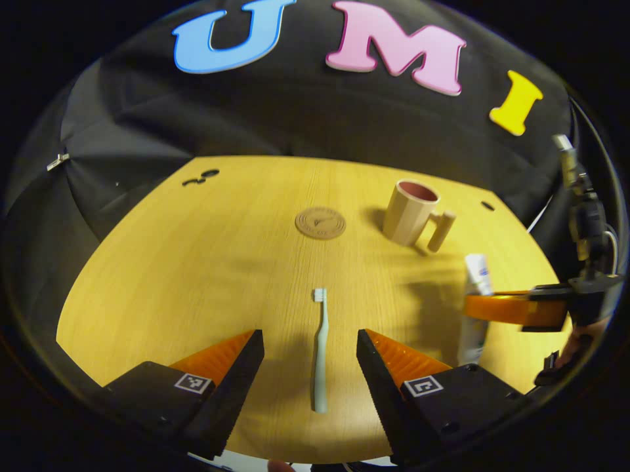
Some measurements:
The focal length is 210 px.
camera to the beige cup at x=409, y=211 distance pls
0.301m
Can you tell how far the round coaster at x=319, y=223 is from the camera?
0.378m
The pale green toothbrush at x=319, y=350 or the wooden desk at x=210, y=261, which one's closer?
the pale green toothbrush
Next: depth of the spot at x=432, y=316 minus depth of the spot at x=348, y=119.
-0.225m
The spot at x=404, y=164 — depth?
0.558m
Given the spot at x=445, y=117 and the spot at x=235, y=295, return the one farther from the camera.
the spot at x=445, y=117
